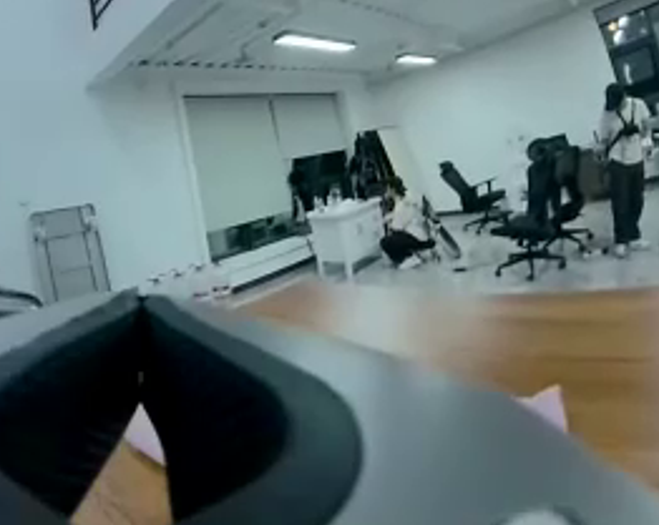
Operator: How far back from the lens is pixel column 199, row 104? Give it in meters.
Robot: Roughly 4.38 meters.
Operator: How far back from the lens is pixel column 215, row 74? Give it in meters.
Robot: Roughly 4.40 meters.
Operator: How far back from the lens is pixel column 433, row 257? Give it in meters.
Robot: Roughly 4.94 meters.
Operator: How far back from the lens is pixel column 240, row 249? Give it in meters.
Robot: Roughly 5.10 meters.
